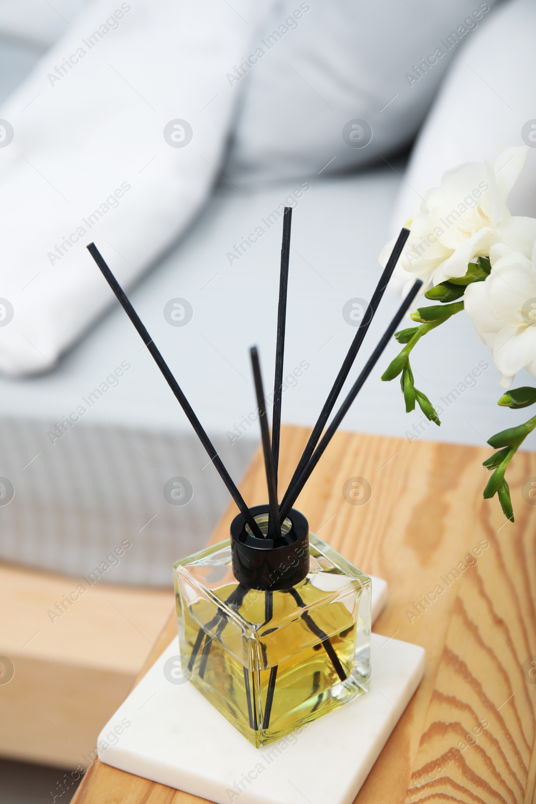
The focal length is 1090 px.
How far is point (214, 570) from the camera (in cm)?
46.9
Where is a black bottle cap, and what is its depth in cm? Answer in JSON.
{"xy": [270, 551], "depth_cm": 42.3}
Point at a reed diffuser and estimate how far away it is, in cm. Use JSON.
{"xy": [276, 565], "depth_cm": 42.7}
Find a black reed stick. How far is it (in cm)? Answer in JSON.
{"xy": [176, 388], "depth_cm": 40.9}
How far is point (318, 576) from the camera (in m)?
0.462
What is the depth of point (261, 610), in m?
0.444
